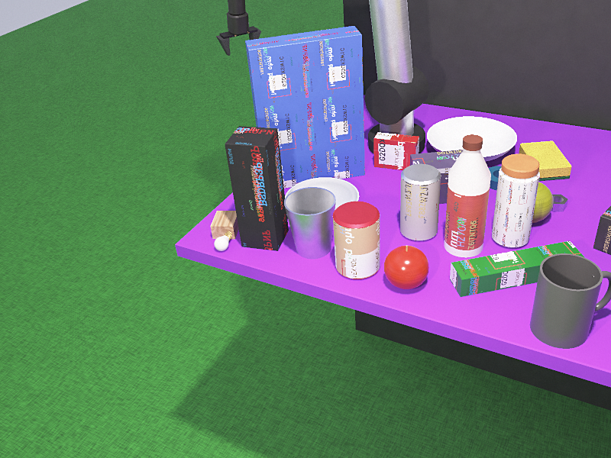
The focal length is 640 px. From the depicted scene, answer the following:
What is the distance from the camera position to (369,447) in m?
1.82

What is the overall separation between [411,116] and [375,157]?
0.382 feet

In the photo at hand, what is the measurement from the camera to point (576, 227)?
3.643 feet

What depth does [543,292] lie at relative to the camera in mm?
862

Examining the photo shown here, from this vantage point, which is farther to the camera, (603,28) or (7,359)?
(7,359)

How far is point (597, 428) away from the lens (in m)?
1.81

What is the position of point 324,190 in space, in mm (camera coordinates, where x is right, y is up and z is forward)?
(33, 66, 1084)

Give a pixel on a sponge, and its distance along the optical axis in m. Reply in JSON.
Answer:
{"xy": [547, 159], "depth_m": 1.246}

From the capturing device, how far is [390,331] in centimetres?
212.8

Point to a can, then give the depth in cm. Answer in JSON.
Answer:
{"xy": [419, 201], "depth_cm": 106.0}

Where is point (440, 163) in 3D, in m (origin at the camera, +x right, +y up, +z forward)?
(0.248, 0.120, 1.170)

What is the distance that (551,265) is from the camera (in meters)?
0.90

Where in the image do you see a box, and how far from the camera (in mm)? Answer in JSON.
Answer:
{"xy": [503, 269], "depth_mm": 979}

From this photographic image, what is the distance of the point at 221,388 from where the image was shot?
6.676ft

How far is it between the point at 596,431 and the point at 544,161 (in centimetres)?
97.4

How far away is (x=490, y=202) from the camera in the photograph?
1193mm

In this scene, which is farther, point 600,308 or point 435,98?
point 435,98

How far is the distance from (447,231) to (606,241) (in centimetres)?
25.4

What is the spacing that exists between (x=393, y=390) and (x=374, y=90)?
1.05 m
